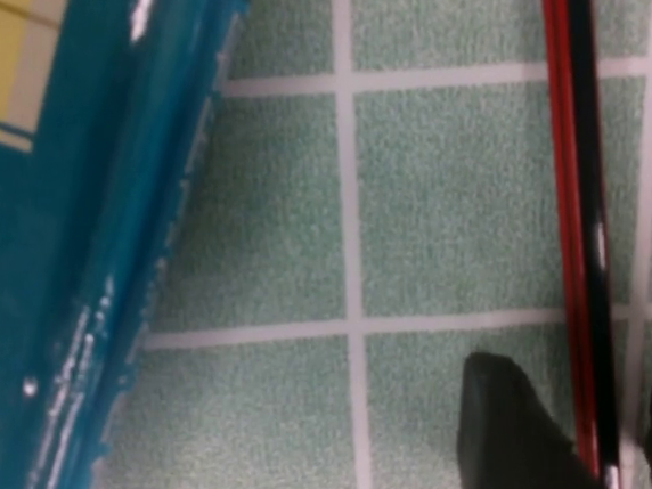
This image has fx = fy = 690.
What's the camera depth reading for point column 302, row 445, in inches? Digits only.
4.6
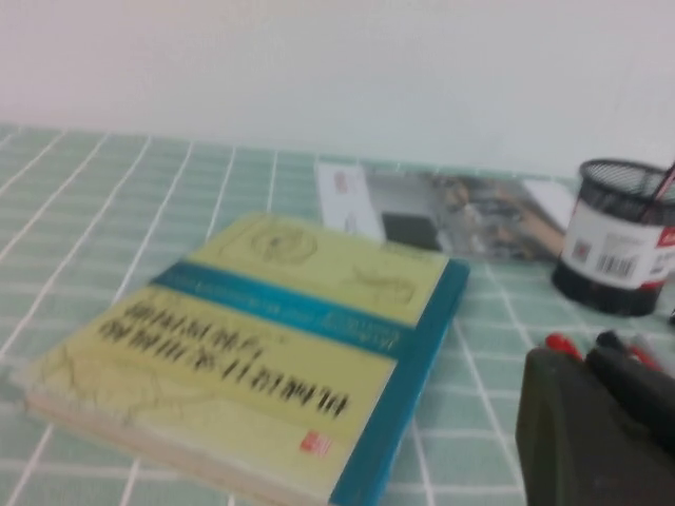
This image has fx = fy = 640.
What's the camera depth reading for the pen holder at column 617, row 237, in inches? Digits only.
17.4
